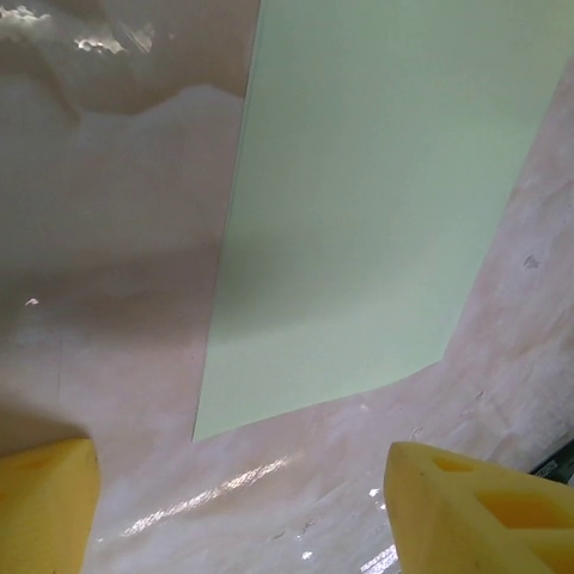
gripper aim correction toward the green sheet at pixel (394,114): right: 3.0 cm and up: 6.2 cm
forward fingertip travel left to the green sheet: 3.2 cm
